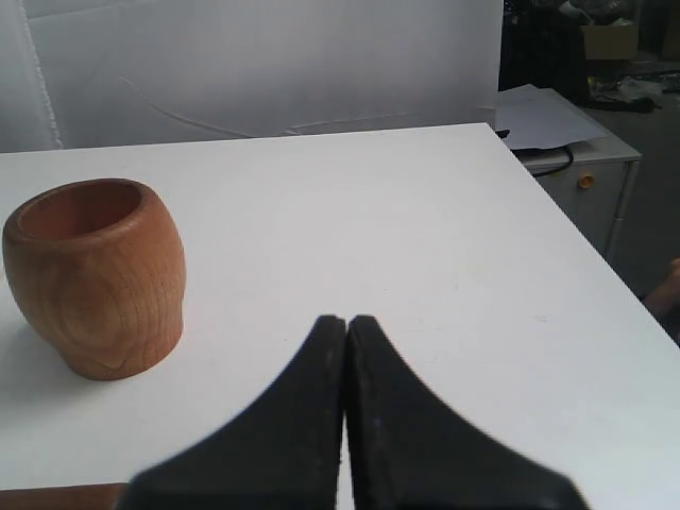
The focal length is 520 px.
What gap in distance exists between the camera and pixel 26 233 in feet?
0.946

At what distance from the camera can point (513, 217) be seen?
483 mm

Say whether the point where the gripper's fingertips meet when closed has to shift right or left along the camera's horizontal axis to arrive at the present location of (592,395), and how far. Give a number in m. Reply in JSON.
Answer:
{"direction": "right", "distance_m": 0.149}

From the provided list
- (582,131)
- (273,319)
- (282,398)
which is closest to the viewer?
(282,398)

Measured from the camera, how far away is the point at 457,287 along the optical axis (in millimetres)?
399

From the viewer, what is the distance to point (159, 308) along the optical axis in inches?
12.57

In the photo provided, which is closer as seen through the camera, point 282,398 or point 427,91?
point 282,398

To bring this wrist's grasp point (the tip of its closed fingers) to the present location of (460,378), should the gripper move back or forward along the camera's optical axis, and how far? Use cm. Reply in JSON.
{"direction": "forward", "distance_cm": 20.6}

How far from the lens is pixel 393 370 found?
8.9 centimetres

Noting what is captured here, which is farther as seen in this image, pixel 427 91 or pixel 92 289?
pixel 427 91

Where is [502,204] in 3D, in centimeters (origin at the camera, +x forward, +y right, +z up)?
(50.2, 15.6, 2.7)

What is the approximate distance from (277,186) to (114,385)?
275mm

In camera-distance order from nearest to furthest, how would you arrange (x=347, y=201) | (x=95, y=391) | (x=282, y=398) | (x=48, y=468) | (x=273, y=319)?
(x=282, y=398) → (x=48, y=468) → (x=95, y=391) → (x=273, y=319) → (x=347, y=201)

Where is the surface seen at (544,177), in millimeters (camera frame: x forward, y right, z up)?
(688, 269, 72)

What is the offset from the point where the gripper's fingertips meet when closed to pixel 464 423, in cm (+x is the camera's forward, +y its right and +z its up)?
(-4.7, 1.6, 0.7)

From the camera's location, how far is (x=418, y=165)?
0.582 m

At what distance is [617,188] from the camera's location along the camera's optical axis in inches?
27.78

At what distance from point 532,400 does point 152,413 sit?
0.740ft

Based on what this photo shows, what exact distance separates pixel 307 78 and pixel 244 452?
733 mm

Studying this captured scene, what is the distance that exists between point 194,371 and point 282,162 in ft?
1.045

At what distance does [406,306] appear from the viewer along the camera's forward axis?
0.383 m

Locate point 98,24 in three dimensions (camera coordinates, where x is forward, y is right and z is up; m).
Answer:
(0.698, -0.318, 0.275)

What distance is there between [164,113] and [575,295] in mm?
610

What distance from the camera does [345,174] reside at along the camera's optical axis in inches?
22.46

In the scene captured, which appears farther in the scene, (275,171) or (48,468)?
(275,171)

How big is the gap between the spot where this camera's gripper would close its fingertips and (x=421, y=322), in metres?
0.257

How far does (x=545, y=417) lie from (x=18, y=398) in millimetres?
318
